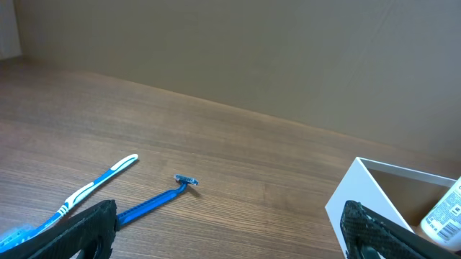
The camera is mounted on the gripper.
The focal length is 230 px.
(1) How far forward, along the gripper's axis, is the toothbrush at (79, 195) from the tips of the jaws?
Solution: 0.141 m.
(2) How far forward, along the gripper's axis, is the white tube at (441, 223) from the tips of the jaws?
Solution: 0.160 m.
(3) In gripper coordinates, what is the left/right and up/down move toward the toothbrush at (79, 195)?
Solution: Left by 0.179 m, down by 0.118 m.
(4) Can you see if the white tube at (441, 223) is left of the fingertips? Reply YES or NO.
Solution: NO.
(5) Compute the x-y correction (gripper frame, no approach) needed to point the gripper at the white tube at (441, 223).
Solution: Right by 0.290 m, down by 0.183 m.
